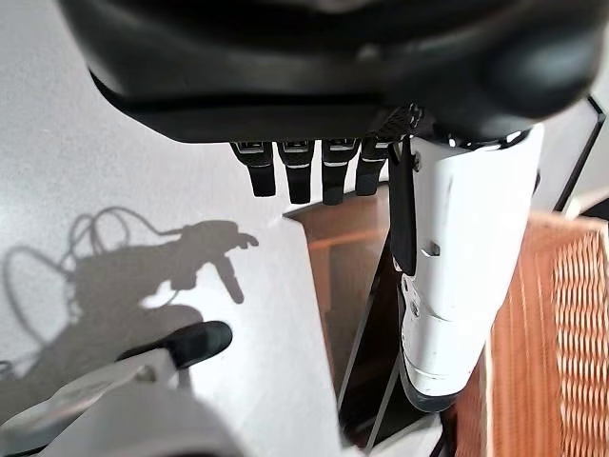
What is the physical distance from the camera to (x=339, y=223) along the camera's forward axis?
2.257 ft

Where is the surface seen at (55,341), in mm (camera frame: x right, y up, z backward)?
(-377, -170, -449)

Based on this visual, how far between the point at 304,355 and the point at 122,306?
1.068 feet

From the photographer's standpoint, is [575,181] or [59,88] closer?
[59,88]

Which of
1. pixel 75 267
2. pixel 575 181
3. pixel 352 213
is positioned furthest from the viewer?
pixel 575 181

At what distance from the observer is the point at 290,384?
56.5 cm

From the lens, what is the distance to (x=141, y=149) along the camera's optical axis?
559 mm

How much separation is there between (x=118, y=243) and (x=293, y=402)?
0.413 meters

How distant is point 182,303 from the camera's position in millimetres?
526

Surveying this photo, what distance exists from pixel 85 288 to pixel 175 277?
0.129m

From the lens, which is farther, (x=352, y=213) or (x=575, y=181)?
(x=575, y=181)

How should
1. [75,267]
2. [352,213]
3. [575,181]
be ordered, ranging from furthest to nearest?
[575,181] > [352,213] > [75,267]

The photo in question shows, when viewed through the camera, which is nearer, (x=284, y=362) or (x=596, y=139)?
(x=284, y=362)

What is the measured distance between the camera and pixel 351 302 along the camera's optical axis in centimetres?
65.3

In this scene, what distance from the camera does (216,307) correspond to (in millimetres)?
546

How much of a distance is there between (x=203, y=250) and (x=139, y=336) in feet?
0.546

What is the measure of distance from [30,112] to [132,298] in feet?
1.143

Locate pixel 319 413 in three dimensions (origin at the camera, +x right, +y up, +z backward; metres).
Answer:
(0.011, -0.351, -0.574)

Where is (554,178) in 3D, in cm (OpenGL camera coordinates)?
(84.4, 16.3, -107.3)

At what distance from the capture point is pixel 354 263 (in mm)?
678

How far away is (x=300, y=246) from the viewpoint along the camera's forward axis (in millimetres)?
638

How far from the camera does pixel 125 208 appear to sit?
0.525 metres

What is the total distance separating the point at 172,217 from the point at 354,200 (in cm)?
38.9
